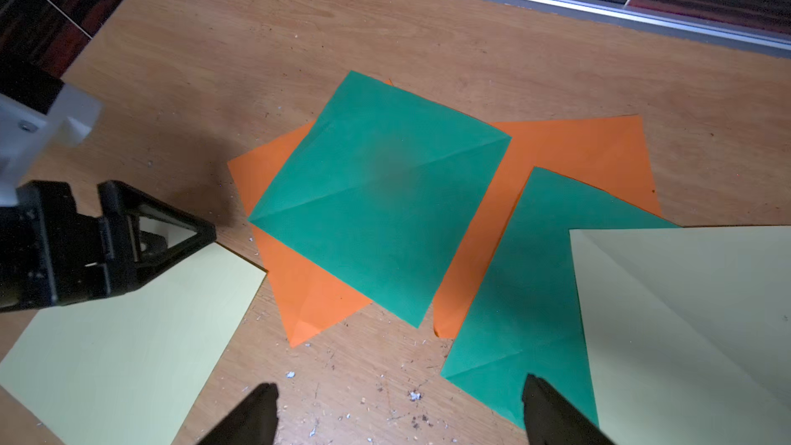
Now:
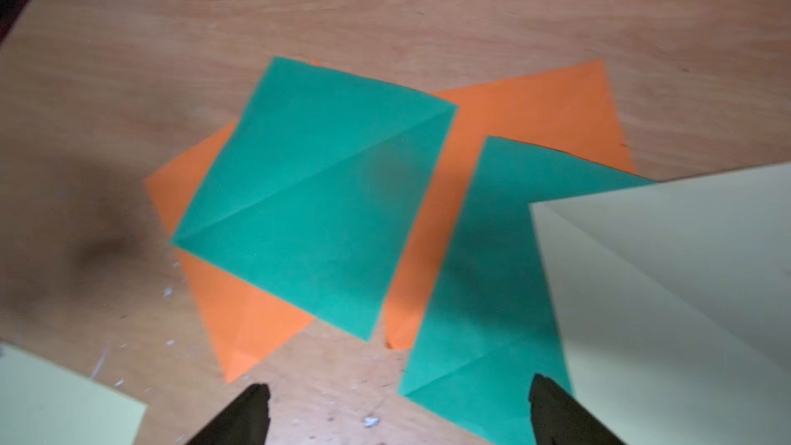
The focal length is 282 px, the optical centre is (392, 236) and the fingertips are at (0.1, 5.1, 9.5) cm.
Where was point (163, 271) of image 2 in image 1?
[239, 244]
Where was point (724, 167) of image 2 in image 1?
[738, 222]
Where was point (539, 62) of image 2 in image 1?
[586, 109]
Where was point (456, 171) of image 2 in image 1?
[506, 193]
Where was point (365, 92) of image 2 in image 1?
[430, 113]
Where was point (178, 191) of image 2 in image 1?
[258, 176]
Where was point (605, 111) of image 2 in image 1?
[640, 160]
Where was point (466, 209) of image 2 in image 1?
[512, 227]
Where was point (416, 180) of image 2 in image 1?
[470, 196]
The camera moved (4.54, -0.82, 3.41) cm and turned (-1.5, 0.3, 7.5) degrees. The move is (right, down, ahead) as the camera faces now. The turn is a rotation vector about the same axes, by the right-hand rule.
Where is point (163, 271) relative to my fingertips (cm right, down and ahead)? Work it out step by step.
Same point in image 1: (239, 244)
Lens distortion: small
Corrected for the turn = (239, 244) rotated by (1.5, -0.3, -7.5) degrees = (239, 257)
Parallax in x = 239 − 163 = 76 px
Pixels from centre = 239 − 392 = -153 px
Depth = (focal length × move right − pixels from centre × move ahead) ÷ parallax = (282 × 4.54 − (-153) × 3.41) ÷ 76 = (1280.28 − (-521.73)) ÷ 76 = 1802.01 ÷ 76 = 23.7 cm
Right of the camera ≈ -19.4 cm
Down from the camera ≈ 2.8 cm
Offset = (right, down, depth) − fingertips = (-19.4, 2.8, 23.7) − (0.1, 5.1, 9.5) = (-19.5, -2.3, 14.2) cm
Between the fingers? no
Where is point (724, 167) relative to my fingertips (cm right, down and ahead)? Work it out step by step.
Same point in image 1: (738, 222)
Lens distortion: small
Corrected for the turn = (738, 222) rotated by (1.5, -0.3, -7.5) degrees = (730, 170)
Parallax in x = 730 − 724 = 6 px, too small to triangulate
Depth by eye ≈ 19.6 cm
Right of the camera ≈ 23.1 cm
Down from the camera ≈ -4.5 cm
Offset = (right, down, depth) − fingertips = (23.1, -4.5, 19.6) − (0.1, 5.1, 9.5) = (23.0, -9.6, 10.1) cm
Between the fingers? no
